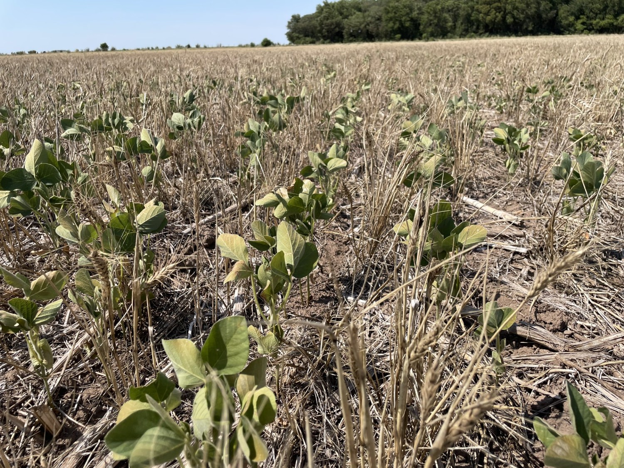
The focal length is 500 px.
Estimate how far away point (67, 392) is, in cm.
76.9
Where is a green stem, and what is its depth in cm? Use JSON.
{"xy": [257, 300], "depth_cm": 78.1}
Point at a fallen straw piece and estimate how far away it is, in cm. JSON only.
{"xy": [493, 211], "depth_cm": 129.0}
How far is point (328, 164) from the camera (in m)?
1.076
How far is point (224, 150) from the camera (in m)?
1.661
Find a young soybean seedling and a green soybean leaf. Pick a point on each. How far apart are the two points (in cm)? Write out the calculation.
Young soybean seedling: pixel (273, 268), depth: about 68.6 cm
Green soybean leaf: pixel (579, 412), depth: about 52.7 cm
Offset in the image plane: about 36.3 cm
Depth offset = 68.6 - 52.7 = 15.9 cm
Distance = sqrt(offset in the image plane^2 + depth offset^2) = sqrt(36.3^2 + 15.9^2) = 39.6 cm
